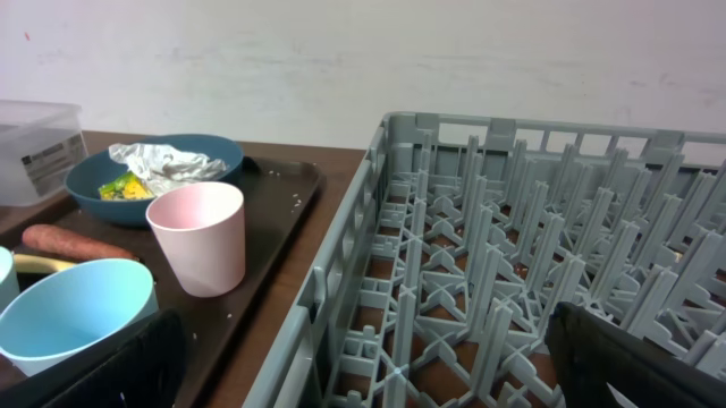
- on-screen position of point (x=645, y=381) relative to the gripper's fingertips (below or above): Below
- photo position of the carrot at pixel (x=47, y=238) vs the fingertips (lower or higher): Higher
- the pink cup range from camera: 33.6 cm
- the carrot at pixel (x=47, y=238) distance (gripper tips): 40.8 cm
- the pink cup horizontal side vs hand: Left
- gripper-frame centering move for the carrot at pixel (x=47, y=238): Left by 31.2 cm, down by 11.2 cm
